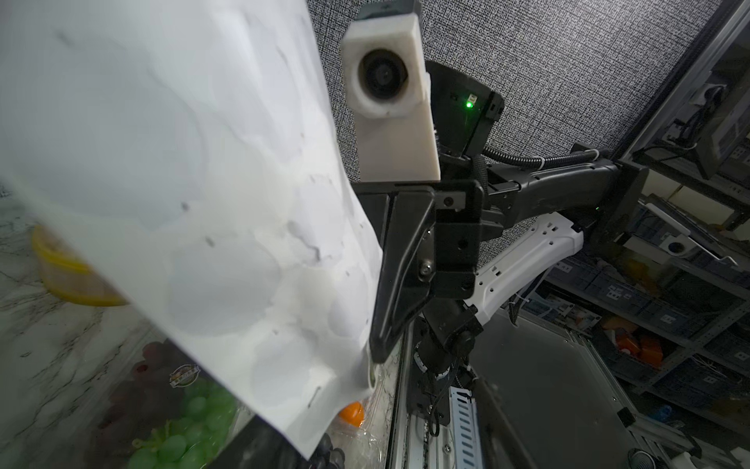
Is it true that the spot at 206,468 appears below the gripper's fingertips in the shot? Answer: yes
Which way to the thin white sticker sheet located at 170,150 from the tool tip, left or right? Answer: left
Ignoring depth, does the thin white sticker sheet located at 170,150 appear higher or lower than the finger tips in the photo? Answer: higher
